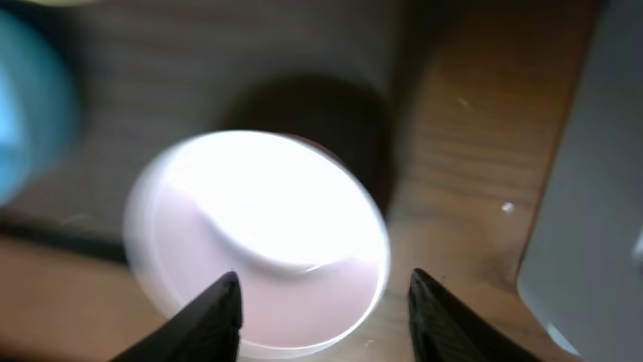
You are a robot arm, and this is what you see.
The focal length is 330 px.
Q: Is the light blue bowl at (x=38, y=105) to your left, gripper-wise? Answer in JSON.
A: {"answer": true}
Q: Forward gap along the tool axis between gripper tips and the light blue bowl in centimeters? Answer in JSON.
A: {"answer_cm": 10.2}
